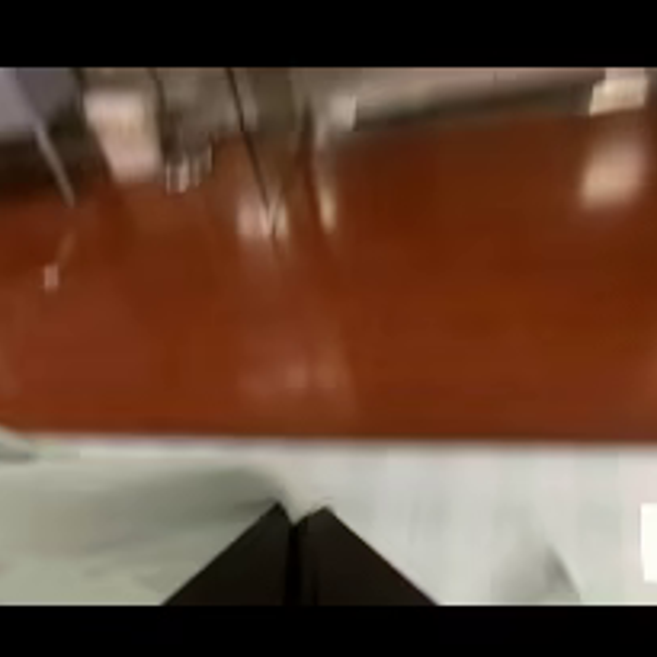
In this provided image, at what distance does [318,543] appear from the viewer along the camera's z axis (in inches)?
6.34

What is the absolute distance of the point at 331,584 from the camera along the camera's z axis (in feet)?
0.46

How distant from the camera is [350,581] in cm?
13.9

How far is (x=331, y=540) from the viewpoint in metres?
0.16

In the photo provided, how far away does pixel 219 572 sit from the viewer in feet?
0.46
